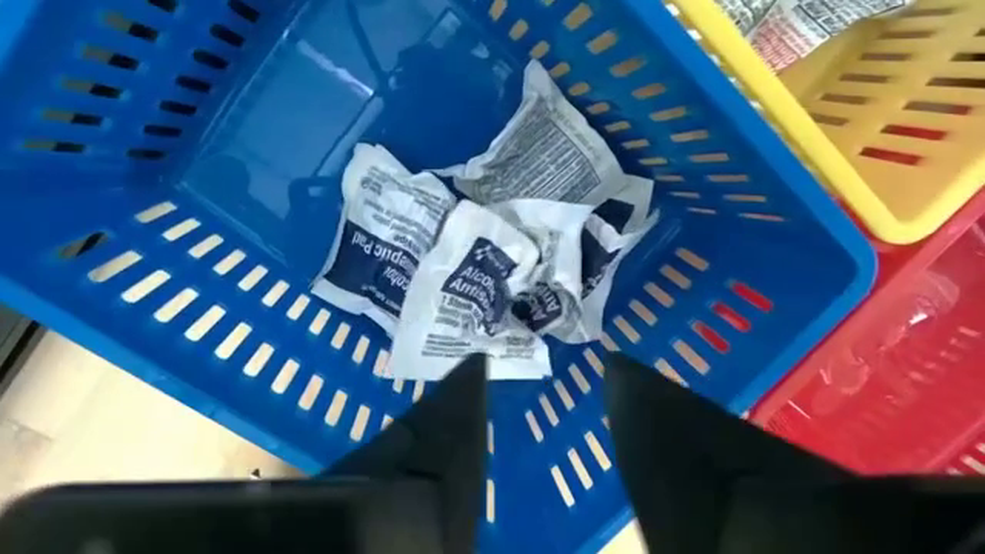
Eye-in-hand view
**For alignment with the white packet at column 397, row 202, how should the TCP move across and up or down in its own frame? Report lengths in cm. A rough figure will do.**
left: 4, then up: 3

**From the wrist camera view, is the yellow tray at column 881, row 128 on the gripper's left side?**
No

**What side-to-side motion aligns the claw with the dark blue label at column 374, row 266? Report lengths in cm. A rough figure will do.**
left: 4

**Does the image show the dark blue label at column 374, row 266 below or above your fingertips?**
Above

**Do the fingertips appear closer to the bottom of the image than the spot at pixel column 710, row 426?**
No

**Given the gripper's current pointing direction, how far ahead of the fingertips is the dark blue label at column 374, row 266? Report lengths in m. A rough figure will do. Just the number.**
0.03

